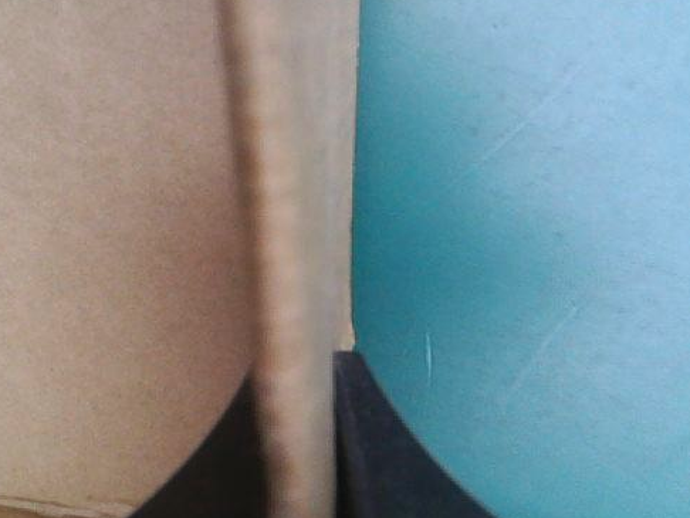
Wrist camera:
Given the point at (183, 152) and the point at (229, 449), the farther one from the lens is the point at (183, 152).
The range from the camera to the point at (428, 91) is 163 mm.
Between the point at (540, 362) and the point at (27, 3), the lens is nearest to the point at (27, 3).
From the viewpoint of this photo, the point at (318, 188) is 166 mm away.
